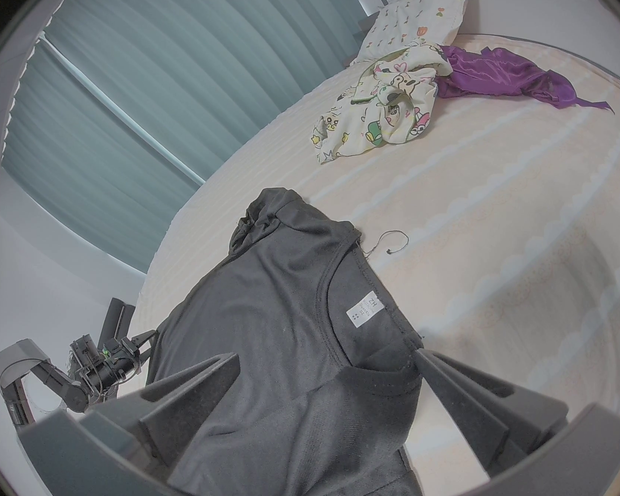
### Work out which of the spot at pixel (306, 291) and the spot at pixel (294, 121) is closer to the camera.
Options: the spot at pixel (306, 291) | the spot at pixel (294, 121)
the spot at pixel (306, 291)

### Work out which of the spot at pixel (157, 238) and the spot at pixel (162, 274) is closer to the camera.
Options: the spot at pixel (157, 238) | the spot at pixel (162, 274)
the spot at pixel (162, 274)

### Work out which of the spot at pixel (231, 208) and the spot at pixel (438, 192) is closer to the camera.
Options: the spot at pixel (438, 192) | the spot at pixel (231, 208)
the spot at pixel (438, 192)

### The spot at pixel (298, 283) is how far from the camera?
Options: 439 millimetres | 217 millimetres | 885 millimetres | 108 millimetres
217 millimetres

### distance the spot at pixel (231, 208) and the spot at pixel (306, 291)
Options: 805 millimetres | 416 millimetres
416 millimetres

